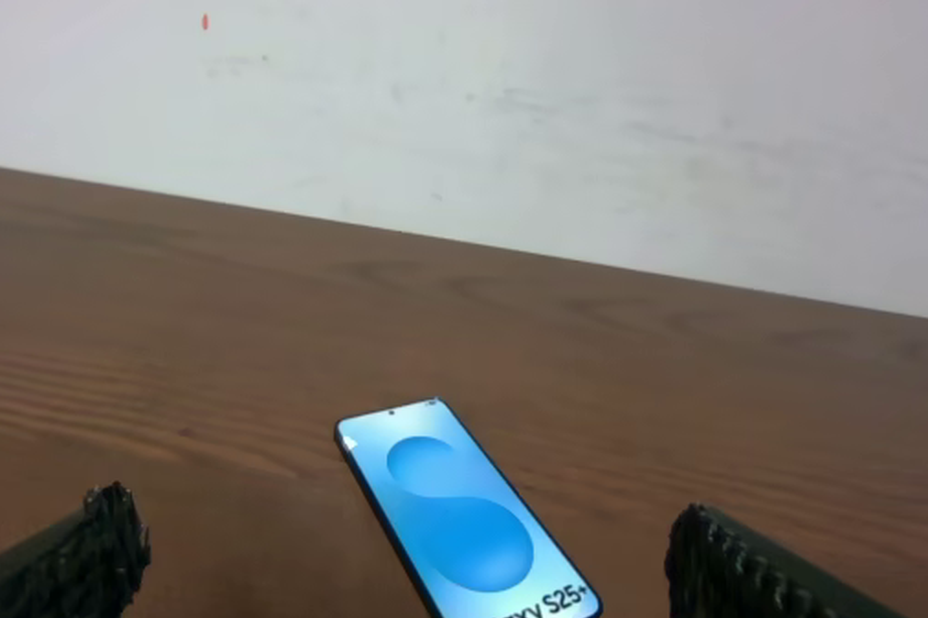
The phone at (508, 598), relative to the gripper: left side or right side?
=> Right
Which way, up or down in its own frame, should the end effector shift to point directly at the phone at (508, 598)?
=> Down
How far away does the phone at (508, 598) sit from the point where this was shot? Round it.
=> Approx. 27 centimetres
